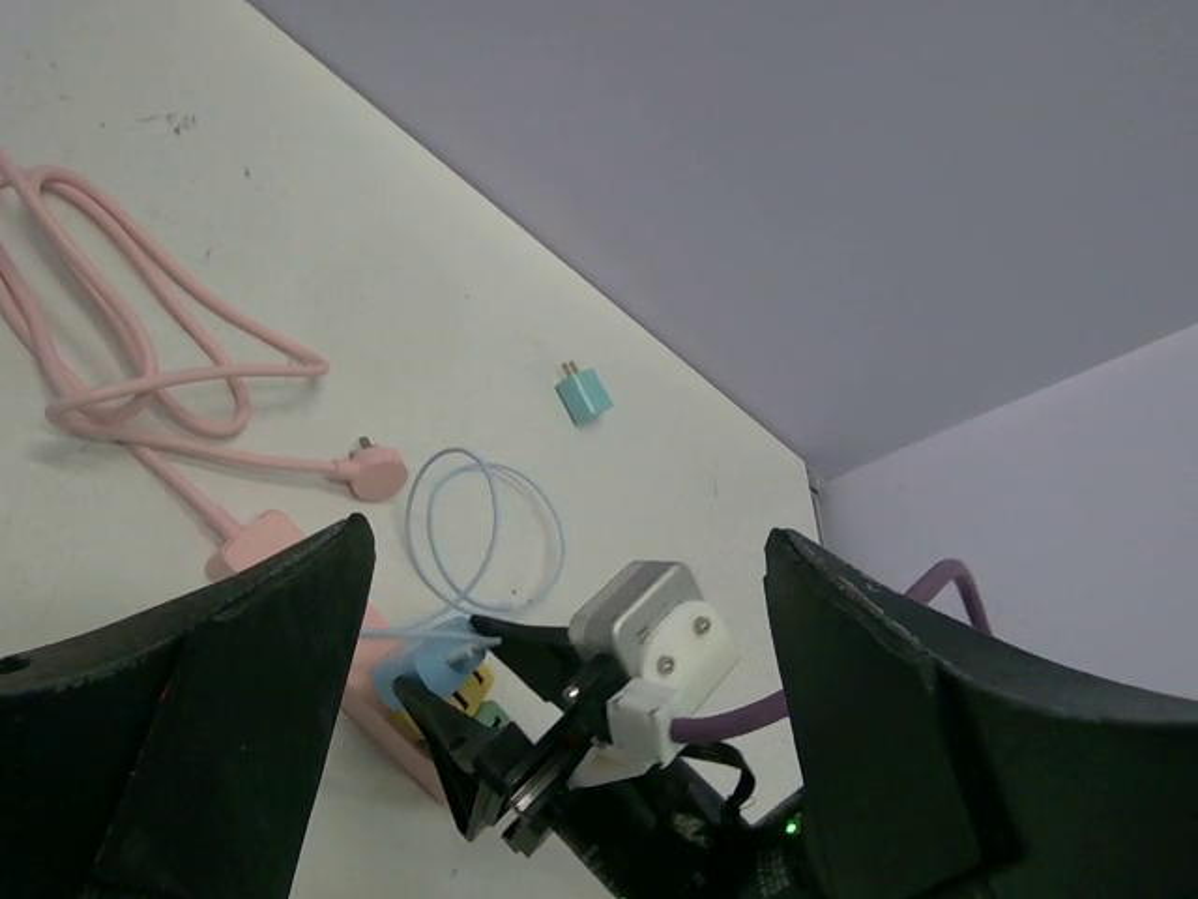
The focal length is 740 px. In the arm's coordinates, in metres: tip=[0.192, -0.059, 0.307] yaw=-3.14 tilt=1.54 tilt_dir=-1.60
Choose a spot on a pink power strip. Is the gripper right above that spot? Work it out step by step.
Pink power strip: pixel (364, 707)
Going straight down, the gripper lands at: (67, 773)
Gap right in the picture ≈ 0.122 m
Gap up in the picture ≈ 0.055 m
Picture right, in the arm's axes = (cos(yaw), sin(yaw)) = (cos(-3.14), sin(-3.14)) = (-1.000, -0.002)
Picture up, in the arm's axes = (-sin(yaw), cos(yaw)) = (0.002, -1.000)
Move = gap right × picture right + gap up × picture up = 0.122 × (-1.000, -0.002) + 0.055 × (0.002, -1.000) = (-0.122, -0.055) m
Goal = tip + move = (0.192, -0.059) + (-0.122, -0.055) = (0.070, -0.114) m
Length of the move = √((-0.122)² + (-0.055)²) = 0.134 m
Lined up (within 0.02 m)? 0.134 ≥ 0.02, so no
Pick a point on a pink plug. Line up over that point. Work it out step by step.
Pink plug: pixel (377, 472)
Going straight down, the gripper lands at: (67, 773)
Gap right in the picture ≈ 0.092 m
Gap up in the picture ≈ 0.195 m
Picture right, in the arm's axes = (cos(yaw), sin(yaw)) = (cos(-3.14), sin(-3.14)) = (-1.000, -0.002)
Picture up, in the arm's axes = (-sin(yaw), cos(yaw)) = (0.002, -1.000)
Move = gap right × picture right + gap up × picture up = 0.092 × (-1.000, -0.002) + 0.195 × (0.002, -1.000) = (-0.092, -0.195) m
Goal = tip + move = (0.192, -0.059) + (-0.092, -0.195) = (0.100, -0.254) m
Length of the move = √((-0.092)² + (-0.195)²) = 0.216 m
Lined up before moving (within 0.02 m)? 0.216 ≥ 0.02, so no
